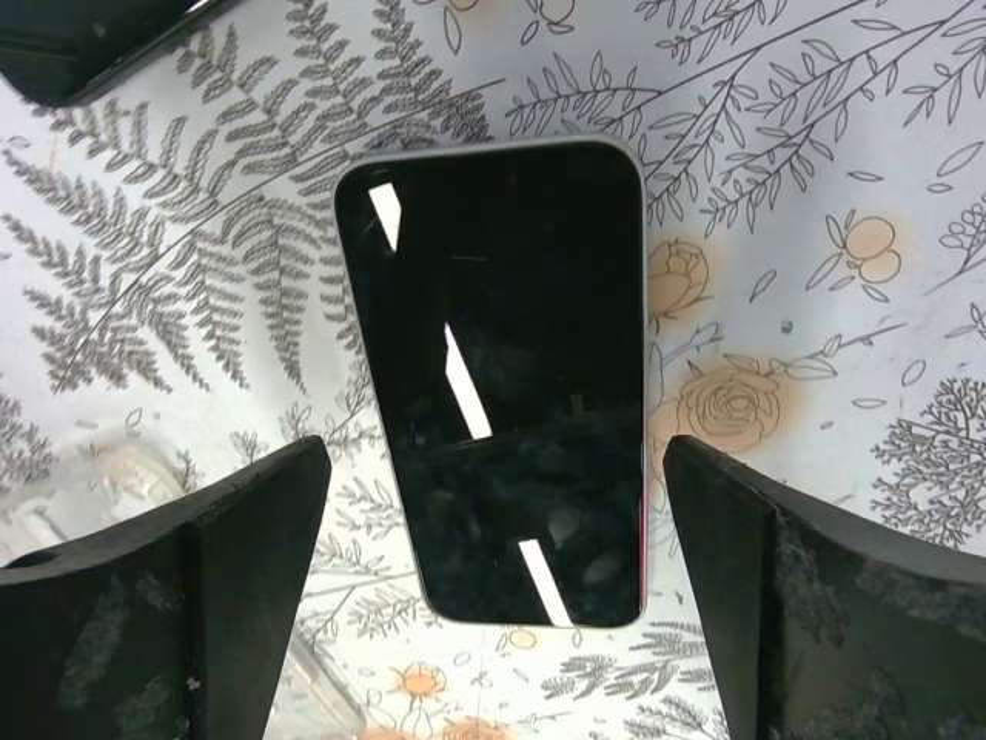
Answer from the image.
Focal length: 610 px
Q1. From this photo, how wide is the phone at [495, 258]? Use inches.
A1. 2.8

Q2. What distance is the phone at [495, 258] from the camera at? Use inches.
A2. 5.5

